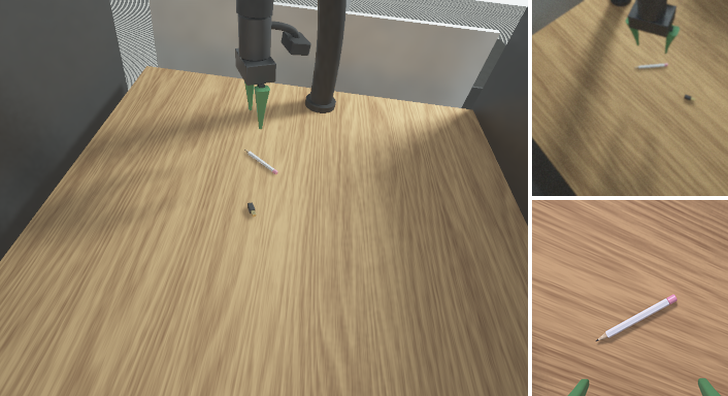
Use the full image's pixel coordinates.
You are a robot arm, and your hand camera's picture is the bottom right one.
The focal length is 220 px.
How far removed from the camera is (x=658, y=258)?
0.889 ft

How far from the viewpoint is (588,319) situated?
27.8 centimetres

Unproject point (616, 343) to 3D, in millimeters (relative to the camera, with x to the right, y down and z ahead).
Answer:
(-17, 58, 281)

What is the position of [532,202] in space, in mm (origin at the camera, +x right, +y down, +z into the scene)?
(-115, -112, 263)

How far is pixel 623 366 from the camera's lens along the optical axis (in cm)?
28.4

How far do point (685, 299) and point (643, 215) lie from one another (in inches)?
4.61

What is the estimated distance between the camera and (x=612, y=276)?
273 millimetres

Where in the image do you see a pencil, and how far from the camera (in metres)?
[639, 317], 0.269 metres

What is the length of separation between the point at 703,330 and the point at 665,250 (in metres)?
0.114

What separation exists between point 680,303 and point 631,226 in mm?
115

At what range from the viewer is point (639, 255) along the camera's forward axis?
10.65 inches

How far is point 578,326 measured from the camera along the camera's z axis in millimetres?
278

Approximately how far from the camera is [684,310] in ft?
0.912

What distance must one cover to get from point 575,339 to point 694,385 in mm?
168

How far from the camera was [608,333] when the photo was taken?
27.1 centimetres
